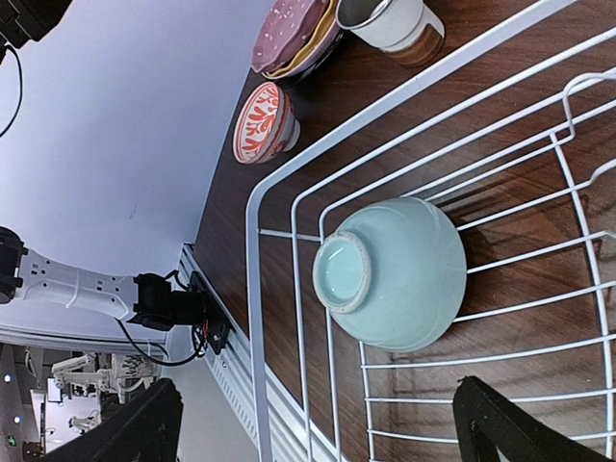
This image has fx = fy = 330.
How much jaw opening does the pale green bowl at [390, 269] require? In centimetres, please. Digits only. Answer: 10.3
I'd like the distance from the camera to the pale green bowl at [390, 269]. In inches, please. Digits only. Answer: 7.4
